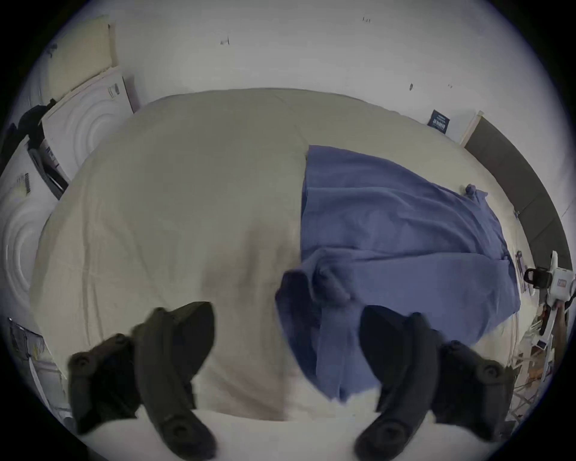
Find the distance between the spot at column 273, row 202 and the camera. 215 mm.
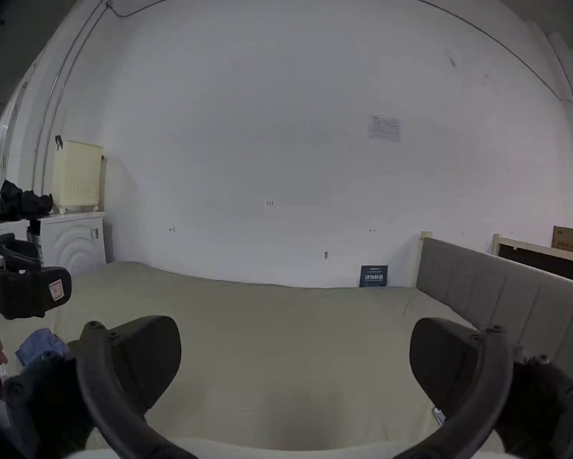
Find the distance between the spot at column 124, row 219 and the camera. 1219 mm.
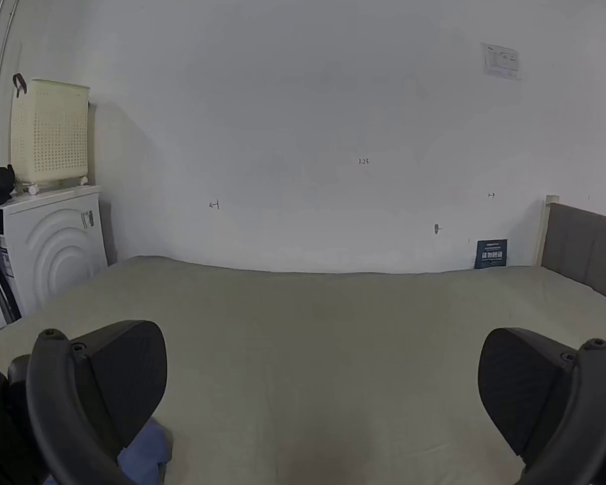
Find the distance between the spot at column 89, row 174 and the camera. 1209 mm.
